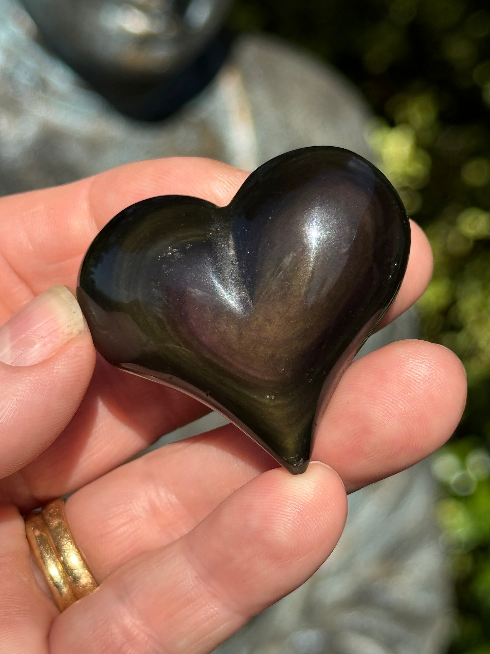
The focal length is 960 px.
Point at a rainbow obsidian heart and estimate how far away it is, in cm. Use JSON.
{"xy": [253, 291], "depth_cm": 13.2}
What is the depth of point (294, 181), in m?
0.13
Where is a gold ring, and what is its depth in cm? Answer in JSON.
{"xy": [58, 555], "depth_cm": 15.0}
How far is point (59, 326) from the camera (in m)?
0.14
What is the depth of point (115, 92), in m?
0.20
